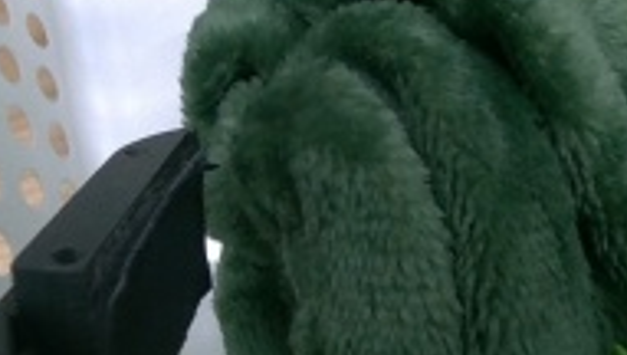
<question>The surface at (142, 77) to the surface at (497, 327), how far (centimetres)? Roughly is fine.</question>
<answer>13 cm.</answer>
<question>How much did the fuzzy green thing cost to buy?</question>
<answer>I can't tell its price from the photo.</answer>
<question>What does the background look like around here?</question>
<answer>It is mostly pale and whitish, with a light panel full of round holes on the left.</answer>
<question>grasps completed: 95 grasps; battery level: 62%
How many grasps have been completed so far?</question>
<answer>So far, 95 grasps have been completed.</answer>
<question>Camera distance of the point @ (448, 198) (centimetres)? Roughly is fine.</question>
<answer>8 cm.</answer>
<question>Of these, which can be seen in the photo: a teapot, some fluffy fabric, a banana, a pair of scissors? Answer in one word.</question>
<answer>Fabric</answer>
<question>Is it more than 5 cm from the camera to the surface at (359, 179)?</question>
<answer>Yes.</answer>
